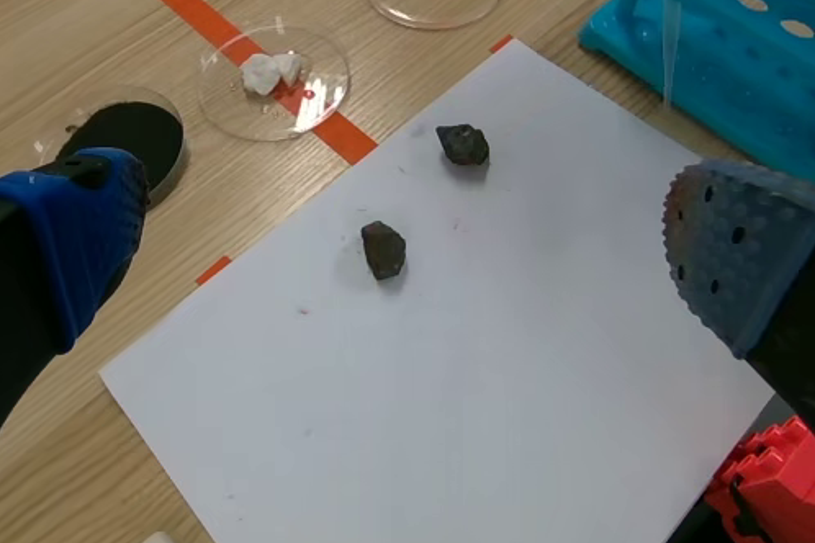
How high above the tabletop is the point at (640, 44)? 0.017 m
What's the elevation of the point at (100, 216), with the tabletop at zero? 0.203 m
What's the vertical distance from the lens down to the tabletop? 0.290 m
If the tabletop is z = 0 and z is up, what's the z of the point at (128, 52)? 0.000 m
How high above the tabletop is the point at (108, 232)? 0.199 m
